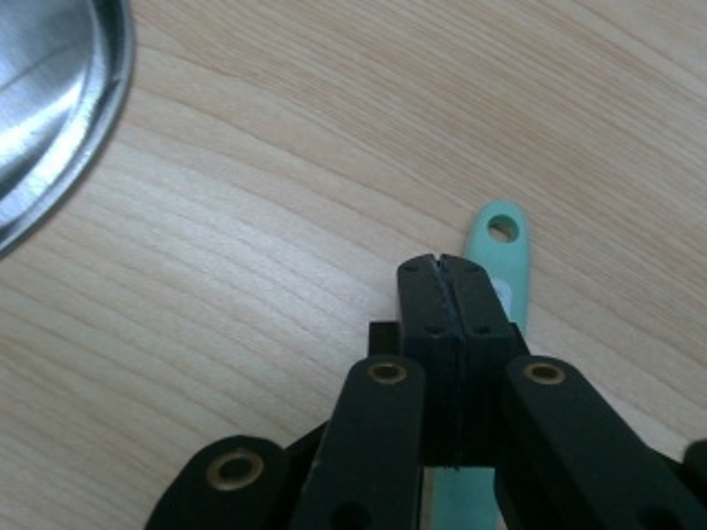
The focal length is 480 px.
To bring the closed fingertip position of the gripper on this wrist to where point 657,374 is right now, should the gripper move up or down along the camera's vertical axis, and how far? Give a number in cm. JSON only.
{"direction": "down", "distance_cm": 2.1}

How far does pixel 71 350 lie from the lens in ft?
0.379

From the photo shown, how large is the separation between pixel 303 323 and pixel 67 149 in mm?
77

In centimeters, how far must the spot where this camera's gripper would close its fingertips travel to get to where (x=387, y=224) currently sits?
2.4

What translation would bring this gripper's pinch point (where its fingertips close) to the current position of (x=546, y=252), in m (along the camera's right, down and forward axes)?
(0.031, -0.010, 0.010)

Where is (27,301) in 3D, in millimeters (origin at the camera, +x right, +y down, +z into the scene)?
(-76, 9, 119)

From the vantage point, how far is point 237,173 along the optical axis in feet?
0.425

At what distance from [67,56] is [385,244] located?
102mm

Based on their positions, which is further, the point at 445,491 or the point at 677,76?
the point at 677,76

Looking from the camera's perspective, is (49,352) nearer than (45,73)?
Yes

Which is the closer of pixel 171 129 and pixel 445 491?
pixel 445 491

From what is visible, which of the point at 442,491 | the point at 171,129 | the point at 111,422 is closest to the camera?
the point at 442,491

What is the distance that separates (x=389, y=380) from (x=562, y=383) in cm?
2.5

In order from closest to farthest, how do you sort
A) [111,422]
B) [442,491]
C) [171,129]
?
[442,491] → [111,422] → [171,129]

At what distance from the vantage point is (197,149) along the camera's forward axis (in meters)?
0.132

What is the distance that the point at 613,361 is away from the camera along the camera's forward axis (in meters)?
0.113

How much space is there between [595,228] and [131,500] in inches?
5.03

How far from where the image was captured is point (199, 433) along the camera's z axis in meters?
0.109

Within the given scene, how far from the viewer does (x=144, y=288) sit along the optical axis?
0.120 m

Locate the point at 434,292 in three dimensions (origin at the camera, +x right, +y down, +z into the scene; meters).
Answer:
(0.015, 0.005, 0.087)

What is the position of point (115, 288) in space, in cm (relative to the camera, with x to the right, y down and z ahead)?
(-5.6, 0.6, 12.0)

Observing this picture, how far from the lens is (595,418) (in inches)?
2.29

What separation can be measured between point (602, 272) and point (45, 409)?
5.35 inches

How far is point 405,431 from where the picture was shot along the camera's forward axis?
2.28 inches

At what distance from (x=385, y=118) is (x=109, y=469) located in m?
0.108

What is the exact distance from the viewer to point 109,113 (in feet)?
0.438

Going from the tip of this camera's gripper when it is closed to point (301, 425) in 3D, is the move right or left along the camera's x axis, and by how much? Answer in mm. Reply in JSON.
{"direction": "left", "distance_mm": 31}
